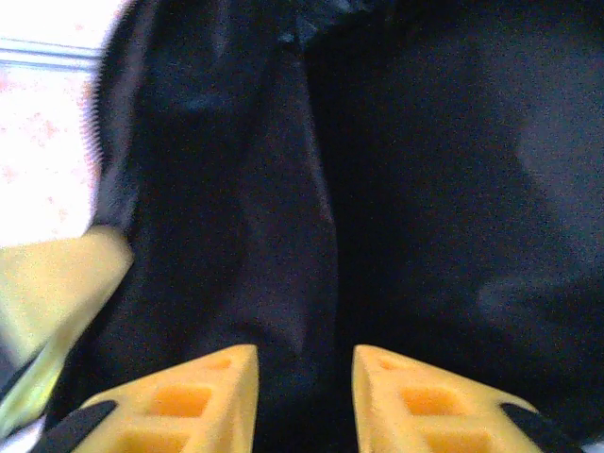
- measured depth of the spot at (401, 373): 7.6cm
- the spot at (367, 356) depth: 8.4cm
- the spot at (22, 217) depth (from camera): 57.7cm
